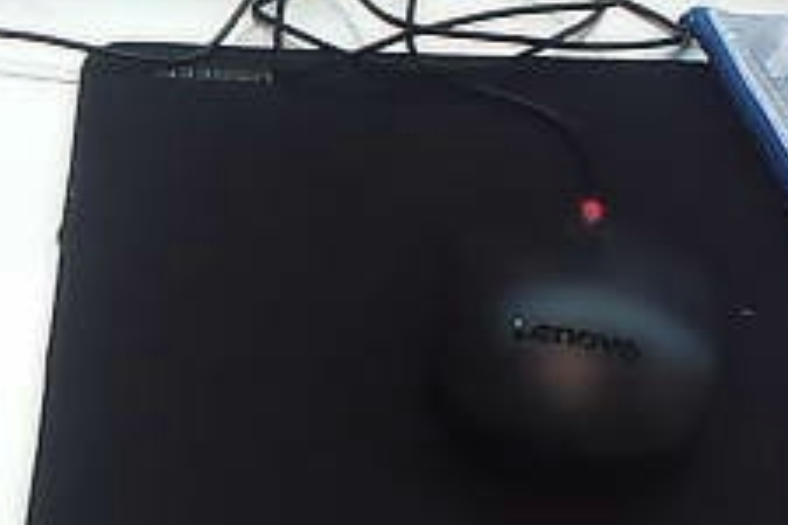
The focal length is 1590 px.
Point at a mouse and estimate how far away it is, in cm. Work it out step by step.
Position in the image: (576, 334)
Opposite edges: (432, 348), (719, 348)
Apparent size = 719 - 432 = 287 px
Actual size ~ 6.1 cm
Depth = focal length * actual size / apparent size = 1590 * 6.1 / 287 = 33.8 cm
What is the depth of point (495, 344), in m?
0.343
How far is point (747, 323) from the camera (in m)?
0.393
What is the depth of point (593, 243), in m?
0.371
